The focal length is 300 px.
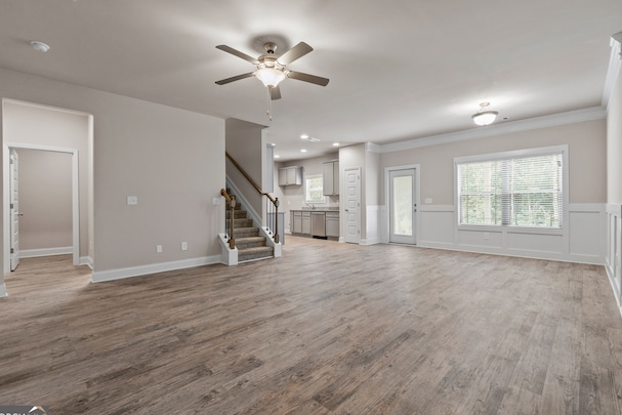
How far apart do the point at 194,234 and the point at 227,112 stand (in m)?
2.23

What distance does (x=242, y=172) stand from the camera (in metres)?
6.76

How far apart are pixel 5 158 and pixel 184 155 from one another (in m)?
2.59

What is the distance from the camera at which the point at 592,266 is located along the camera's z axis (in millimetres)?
4914

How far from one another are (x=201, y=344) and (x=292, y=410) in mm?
1053

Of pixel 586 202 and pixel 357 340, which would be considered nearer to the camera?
pixel 357 340

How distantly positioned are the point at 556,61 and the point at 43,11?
5.15 m

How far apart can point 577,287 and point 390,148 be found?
200 inches

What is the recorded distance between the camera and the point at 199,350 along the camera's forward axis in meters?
2.18

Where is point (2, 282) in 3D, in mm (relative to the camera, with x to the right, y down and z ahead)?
(-3655, 887, 3501)

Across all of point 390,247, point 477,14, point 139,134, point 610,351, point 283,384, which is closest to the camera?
point 283,384

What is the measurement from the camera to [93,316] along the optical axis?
2.88 meters

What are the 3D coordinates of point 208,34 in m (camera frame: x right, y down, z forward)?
(-0.97, -1.64, 2.81)

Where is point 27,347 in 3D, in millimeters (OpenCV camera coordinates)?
(-2169, 1073, 2256)

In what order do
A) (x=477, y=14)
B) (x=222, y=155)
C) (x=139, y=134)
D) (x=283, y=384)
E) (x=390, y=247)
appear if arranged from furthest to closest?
(x=390, y=247), (x=222, y=155), (x=139, y=134), (x=477, y=14), (x=283, y=384)

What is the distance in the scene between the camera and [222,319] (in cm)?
278

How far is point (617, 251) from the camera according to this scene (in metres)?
3.46

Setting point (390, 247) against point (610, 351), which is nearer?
point (610, 351)

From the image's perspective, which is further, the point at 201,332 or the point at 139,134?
the point at 139,134

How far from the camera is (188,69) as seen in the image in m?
3.54

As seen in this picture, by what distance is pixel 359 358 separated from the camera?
6.74 feet

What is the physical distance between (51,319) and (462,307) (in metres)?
4.04

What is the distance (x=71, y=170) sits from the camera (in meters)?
6.57
